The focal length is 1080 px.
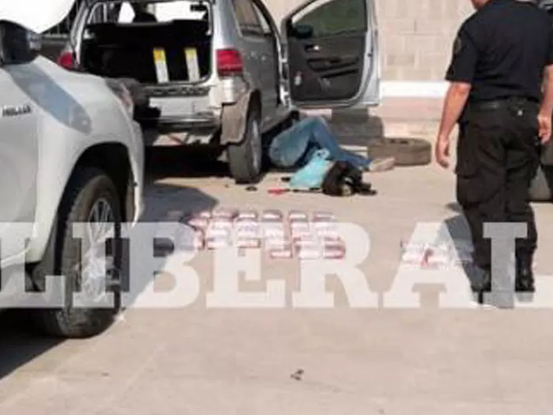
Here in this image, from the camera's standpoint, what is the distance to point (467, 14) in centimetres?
1326

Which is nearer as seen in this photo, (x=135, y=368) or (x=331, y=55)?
(x=135, y=368)

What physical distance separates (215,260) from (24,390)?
94.3 inches

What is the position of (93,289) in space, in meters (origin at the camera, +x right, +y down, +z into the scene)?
(-0.91, 0.41, 5.35)

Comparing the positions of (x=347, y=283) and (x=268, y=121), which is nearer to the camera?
(x=347, y=283)

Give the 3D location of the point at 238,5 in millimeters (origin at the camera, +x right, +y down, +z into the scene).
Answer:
(-345, -1832, 9768)

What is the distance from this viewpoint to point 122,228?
5.76 meters

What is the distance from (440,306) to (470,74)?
51.3 inches

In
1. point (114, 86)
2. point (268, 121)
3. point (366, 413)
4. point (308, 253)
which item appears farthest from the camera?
point (268, 121)

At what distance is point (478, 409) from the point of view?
4574 mm

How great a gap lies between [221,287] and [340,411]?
1.97 m

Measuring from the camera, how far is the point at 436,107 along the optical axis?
13.4 m

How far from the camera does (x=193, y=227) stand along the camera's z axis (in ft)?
25.7

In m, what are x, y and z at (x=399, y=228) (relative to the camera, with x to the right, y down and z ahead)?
(0.91, 0.15, 7.97)

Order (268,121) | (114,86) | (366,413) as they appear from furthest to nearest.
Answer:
(268,121) > (114,86) > (366,413)

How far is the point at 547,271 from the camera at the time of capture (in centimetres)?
678

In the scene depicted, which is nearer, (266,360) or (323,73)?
(266,360)

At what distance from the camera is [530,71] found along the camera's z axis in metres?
5.79

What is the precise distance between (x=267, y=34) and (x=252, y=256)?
3.88m

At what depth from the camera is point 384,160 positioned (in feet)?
34.8

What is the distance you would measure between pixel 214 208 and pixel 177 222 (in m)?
0.66

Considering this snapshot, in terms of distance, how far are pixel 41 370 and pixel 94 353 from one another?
31 centimetres

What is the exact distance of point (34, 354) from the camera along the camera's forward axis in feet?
17.1
